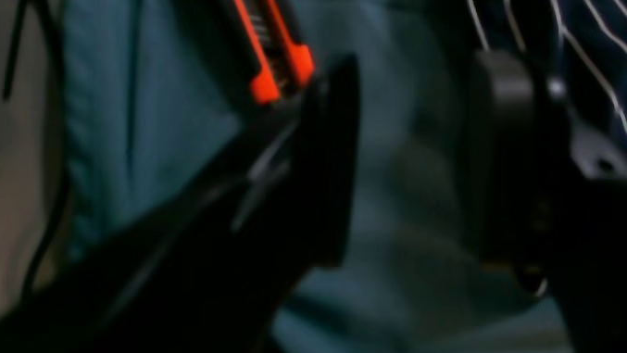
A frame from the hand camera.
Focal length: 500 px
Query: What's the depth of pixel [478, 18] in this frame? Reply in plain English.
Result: The camera is separated from pixel [478, 18] by 25.7 cm.
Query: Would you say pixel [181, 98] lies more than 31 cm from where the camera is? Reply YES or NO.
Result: NO
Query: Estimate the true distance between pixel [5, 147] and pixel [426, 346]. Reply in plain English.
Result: As the crow flies, pixel [5, 147] to pixel [426, 346] is 19.5 cm.
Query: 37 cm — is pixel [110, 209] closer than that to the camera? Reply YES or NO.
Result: YES
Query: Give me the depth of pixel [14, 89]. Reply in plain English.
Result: The distance between the lens and pixel [14, 89] is 22.9 cm.
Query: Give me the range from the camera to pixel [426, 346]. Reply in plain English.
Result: The depth of pixel [426, 346] is 24.2 cm.
